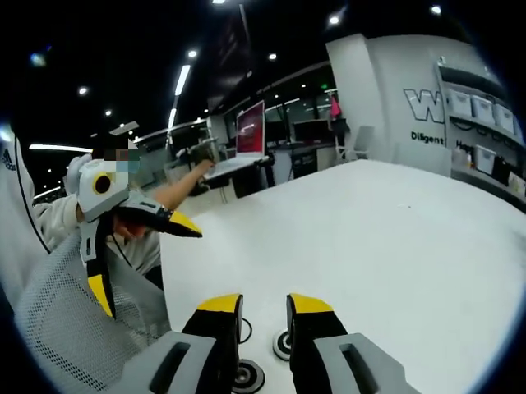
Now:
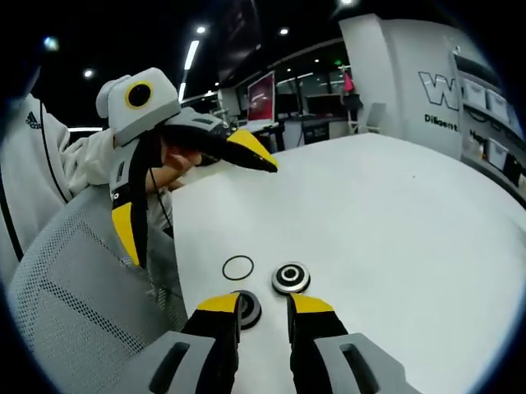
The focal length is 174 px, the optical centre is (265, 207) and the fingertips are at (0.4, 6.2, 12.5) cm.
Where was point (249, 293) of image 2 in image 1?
[250, 362]
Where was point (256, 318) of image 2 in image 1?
[259, 386]
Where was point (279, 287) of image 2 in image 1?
[281, 355]
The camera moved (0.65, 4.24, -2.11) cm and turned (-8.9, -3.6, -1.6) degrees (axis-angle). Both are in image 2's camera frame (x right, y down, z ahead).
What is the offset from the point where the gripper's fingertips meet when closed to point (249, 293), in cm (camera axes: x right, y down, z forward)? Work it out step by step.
Same point in image 1: (250, 362)
Lens distortion: too large to triangulate
Depth by eye ≈ 16.5 cm
Right of the camera ≈ -1.7 cm
Down from the camera ≈ 8.9 cm
Offset = (right, down, depth) - fingertips = (-1.7, 8.9, 16.5) - (0.4, 6.2, 12.5) = (-2.1, 2.7, 4.0) cm
Would the fingertips close on that exact spot? no
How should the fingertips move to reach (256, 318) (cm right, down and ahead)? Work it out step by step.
Same point in image 1: (259, 386)
Lens distortion: too large to triangulate
Depth by eye ≈ 14.7 cm
Right of the camera ≈ -0.9 cm
Down from the camera ≈ 11.0 cm
Offset = (right, down, depth) - fingertips = (-0.9, 11.0, 14.7) - (0.4, 6.2, 12.5) = (-1.3, 4.8, 2.2) cm
Would the fingertips close on that exact spot? no
